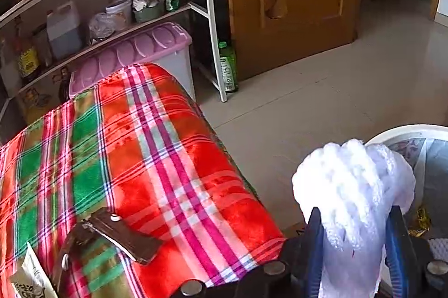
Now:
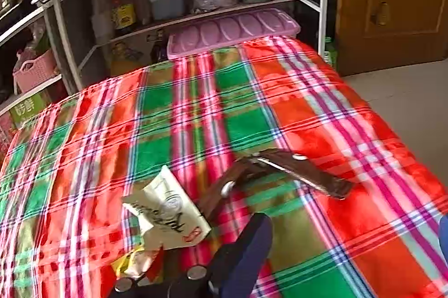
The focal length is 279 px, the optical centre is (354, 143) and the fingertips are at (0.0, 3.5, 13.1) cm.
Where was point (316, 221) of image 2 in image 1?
[132, 288]
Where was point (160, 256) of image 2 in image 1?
out of view
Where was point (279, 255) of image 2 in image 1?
out of view
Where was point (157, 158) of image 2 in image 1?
[29, 231]
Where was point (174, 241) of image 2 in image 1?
out of view
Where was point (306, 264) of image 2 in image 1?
out of view
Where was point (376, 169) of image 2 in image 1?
[190, 218]
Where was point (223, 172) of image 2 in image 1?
[68, 241]
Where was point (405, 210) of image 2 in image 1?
[218, 268]
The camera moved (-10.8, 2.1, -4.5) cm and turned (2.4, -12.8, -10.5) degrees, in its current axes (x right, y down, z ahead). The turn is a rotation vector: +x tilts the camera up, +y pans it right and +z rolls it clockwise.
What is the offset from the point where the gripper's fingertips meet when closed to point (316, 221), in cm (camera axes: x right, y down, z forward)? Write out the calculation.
Same point in image 1: (132, 288)
Lens distortion: too large to triangulate
Depth ≈ 19.7 cm
Right of the camera ≈ -2.8 cm
Down from the camera ≈ 5.7 cm
From the fingertips = (right, down, depth) - fingertips = (-2.8, 5.7, 19.7) - (0.0, 3.5, 13.1) = (-2.8, 2.2, 6.6) cm
If I closed now, would that point be between the fingertips? no
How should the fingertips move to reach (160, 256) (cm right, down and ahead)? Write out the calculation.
Same point in image 1: out of view, so can't triangulate
Depth ≈ 14.1 cm
Right of the camera ≈ -12.9 cm
Down from the camera ≈ 7.6 cm
From the fingertips = (right, down, depth) - fingertips = (-12.9, 7.6, 14.1) - (0.0, 3.5, 13.1) = (-12.9, 4.1, 1.0) cm
If I closed now, would that point be between the fingertips? no
